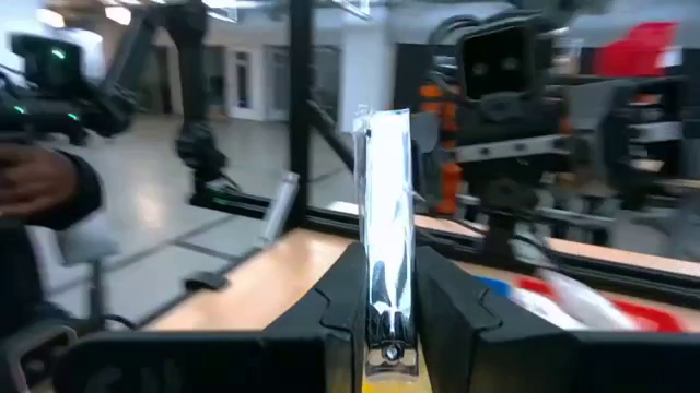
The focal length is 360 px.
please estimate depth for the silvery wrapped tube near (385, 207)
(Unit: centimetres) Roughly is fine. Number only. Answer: 10
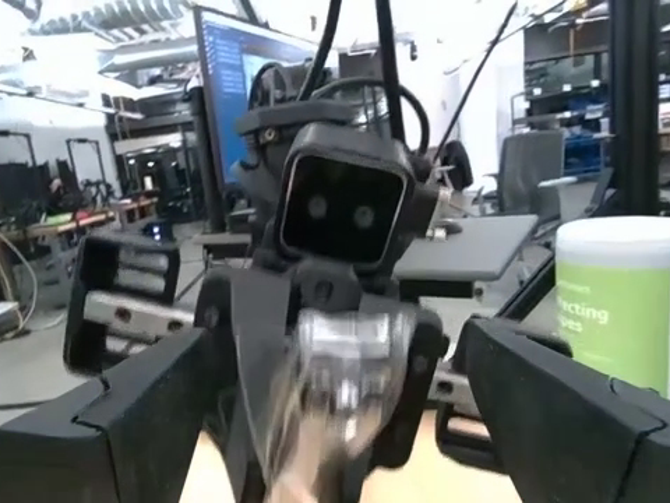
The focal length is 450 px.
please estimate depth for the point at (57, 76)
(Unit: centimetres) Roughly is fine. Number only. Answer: 501
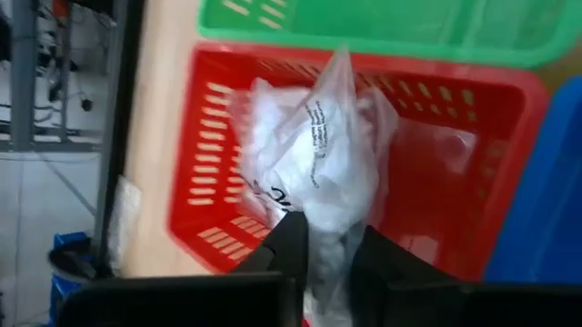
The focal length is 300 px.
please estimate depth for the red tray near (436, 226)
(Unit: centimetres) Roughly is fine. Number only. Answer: 14
